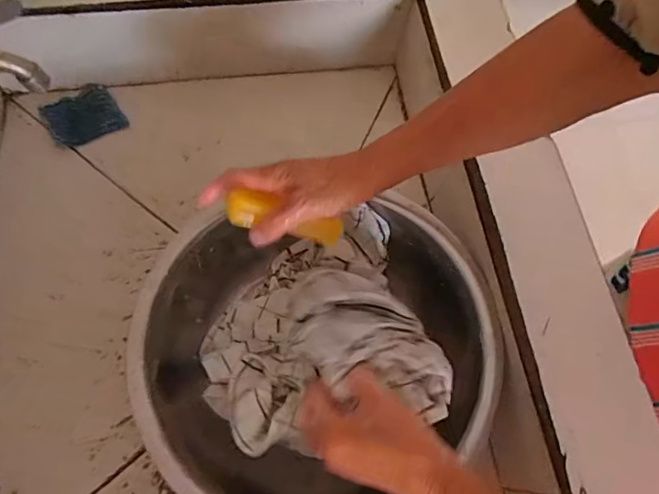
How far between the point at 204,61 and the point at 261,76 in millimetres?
80

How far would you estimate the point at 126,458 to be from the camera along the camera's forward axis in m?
0.50

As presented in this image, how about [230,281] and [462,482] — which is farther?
[230,281]

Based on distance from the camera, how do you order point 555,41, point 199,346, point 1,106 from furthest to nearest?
point 1,106 > point 199,346 > point 555,41

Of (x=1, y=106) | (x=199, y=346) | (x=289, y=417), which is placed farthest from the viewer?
(x=1, y=106)

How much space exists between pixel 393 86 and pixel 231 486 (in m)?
0.55

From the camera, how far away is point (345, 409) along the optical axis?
374 millimetres

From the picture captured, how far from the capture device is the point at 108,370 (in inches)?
21.15

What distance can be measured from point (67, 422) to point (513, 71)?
53.5cm

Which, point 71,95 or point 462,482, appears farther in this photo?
point 71,95

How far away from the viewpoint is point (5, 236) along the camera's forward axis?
1.885 ft

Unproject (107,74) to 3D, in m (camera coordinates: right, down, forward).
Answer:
(-0.295, -0.230, 0.647)

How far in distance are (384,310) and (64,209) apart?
0.43m

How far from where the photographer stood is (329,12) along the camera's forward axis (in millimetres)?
612

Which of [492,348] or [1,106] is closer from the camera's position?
[492,348]

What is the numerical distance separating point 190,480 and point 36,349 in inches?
10.21

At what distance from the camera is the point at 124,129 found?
64.5 centimetres

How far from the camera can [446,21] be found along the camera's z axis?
2.867 feet

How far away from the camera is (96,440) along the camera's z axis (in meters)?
0.51

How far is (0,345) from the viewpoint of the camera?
1.768ft

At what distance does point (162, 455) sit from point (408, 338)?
0.23 meters

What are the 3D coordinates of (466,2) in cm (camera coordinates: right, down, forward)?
(24.1, -42.9, 85.5)

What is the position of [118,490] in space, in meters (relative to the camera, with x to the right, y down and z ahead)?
(-0.213, 0.246, 0.491)
